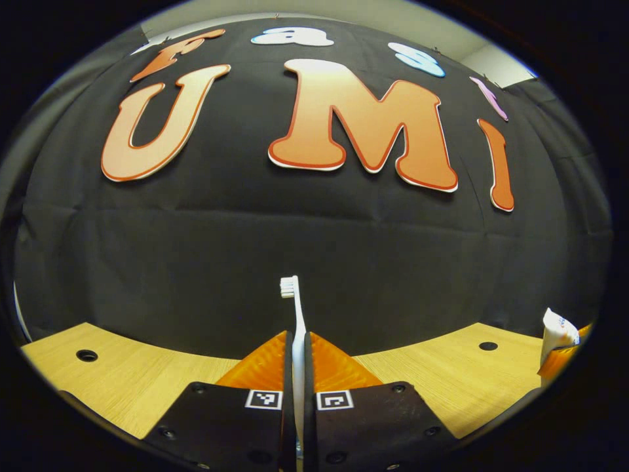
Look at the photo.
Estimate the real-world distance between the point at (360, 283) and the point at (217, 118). about 41.6cm
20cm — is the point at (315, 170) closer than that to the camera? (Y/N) N
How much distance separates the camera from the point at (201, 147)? about 28.8cm
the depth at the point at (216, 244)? about 30.5cm
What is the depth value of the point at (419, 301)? about 37.1cm
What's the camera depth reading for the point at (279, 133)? about 30.7cm
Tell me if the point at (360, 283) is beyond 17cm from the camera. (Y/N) Y
